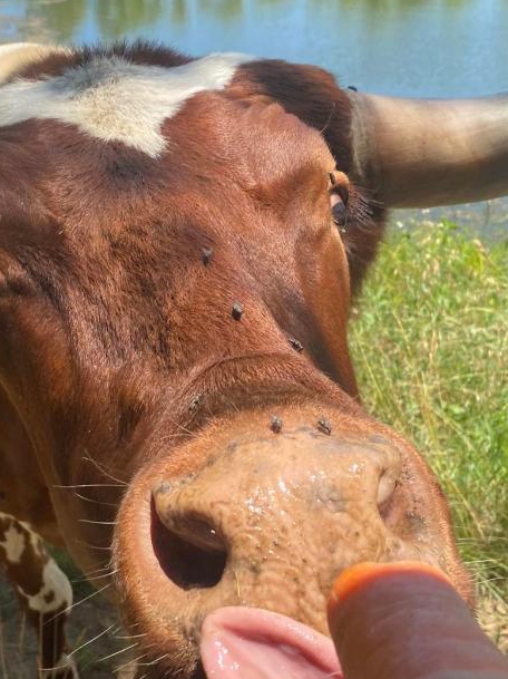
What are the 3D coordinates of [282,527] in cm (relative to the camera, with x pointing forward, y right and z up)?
(156, 5, -32)

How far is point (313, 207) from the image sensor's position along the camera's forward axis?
273cm

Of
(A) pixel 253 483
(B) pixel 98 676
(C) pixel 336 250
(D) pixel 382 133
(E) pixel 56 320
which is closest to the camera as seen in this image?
(A) pixel 253 483

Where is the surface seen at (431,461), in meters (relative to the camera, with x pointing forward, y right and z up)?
(4.50, 0.87, -0.60)

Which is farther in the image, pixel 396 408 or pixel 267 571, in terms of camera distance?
pixel 396 408

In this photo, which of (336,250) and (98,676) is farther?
(98,676)

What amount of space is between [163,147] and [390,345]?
3218mm

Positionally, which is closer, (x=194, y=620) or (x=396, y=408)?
(x=194, y=620)

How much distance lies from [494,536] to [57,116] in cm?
261

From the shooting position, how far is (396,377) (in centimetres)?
533

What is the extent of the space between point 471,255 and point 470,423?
268 cm

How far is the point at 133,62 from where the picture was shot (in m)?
3.18

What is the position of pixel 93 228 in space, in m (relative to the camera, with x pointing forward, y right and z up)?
(2.42, -0.42, 0.28)

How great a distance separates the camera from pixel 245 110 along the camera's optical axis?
284 centimetres

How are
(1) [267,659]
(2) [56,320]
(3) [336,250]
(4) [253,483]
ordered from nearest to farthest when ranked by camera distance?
(1) [267,659] → (4) [253,483] → (2) [56,320] → (3) [336,250]

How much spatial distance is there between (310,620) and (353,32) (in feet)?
73.1

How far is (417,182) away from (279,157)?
1.08 m

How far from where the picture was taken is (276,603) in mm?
1475

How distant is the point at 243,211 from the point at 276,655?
1.40 metres

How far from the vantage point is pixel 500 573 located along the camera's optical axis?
408cm

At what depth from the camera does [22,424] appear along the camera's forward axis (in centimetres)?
316

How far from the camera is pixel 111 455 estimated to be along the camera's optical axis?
2.32m

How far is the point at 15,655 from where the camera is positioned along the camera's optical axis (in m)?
4.39
